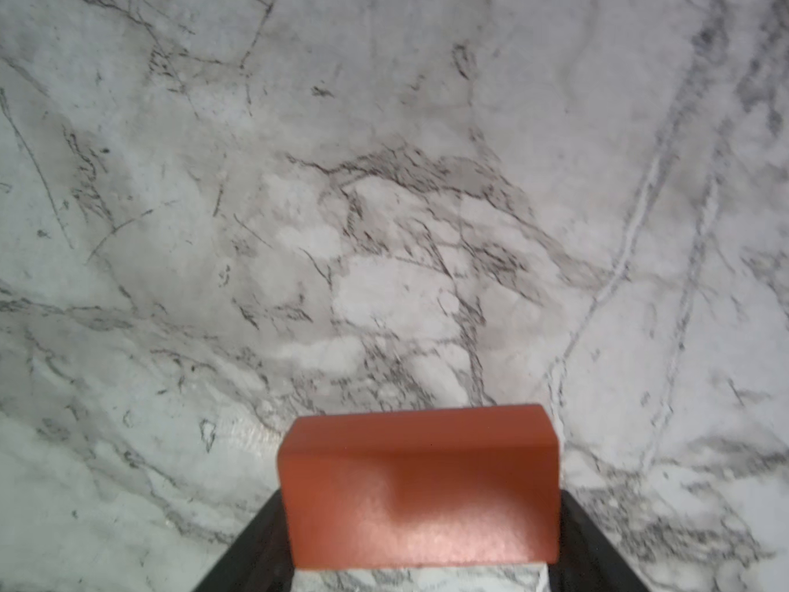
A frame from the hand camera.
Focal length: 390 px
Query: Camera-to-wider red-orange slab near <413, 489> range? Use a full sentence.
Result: The z-distance from the camera to the wider red-orange slab near <413, 489> is 82 mm.
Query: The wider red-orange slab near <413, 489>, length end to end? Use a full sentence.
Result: In the real world, the longest dimension of the wider red-orange slab near <413, 489> is about 59 mm.
